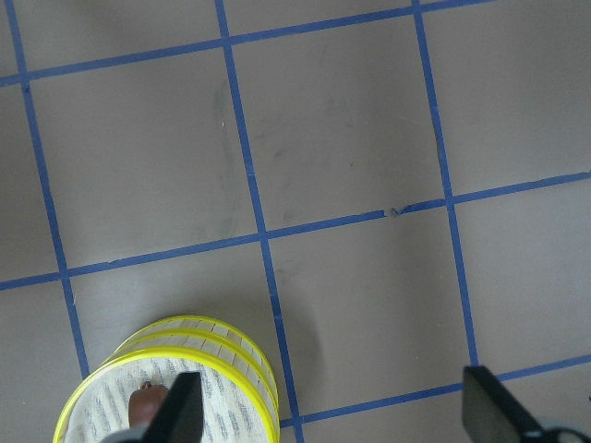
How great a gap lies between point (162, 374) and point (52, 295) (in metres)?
0.189

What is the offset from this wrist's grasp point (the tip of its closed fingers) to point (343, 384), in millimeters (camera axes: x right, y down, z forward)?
(44, 152, 385)

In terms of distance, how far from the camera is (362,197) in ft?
1.750

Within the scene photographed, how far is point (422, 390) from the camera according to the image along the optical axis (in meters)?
0.551

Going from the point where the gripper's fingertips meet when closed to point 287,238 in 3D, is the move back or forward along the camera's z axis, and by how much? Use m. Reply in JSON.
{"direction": "forward", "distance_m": 0.371}

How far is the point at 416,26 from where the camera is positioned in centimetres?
52.6

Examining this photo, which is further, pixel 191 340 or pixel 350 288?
pixel 350 288

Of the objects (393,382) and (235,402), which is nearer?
(235,402)

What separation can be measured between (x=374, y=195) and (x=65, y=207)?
0.377 meters

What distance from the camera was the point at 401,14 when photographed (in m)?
0.524

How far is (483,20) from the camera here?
1.739 feet

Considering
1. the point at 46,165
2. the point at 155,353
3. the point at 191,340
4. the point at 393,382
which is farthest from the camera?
the point at 393,382

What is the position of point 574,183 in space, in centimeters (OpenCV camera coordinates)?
(35.2, -4.6, 54.6)

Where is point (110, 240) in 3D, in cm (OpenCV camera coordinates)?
(-23.2, 2.6, 51.9)

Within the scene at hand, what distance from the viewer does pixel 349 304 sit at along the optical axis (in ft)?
1.771

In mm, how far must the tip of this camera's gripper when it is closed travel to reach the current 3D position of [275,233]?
375

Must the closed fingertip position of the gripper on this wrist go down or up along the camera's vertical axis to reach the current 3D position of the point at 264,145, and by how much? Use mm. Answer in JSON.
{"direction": "up", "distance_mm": 150}

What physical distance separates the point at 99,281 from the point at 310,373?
0.285 m

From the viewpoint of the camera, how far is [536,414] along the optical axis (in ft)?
1.837

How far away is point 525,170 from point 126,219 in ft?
1.647

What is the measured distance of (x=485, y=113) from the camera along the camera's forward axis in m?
0.536

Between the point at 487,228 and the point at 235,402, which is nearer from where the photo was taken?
the point at 235,402

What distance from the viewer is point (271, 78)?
520 mm

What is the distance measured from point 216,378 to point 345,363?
6.93 inches

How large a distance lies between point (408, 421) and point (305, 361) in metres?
0.158

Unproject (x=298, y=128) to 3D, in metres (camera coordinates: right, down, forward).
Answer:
(-0.003, -0.111, 0.525)

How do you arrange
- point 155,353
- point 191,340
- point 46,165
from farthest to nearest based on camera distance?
point 46,165
point 191,340
point 155,353
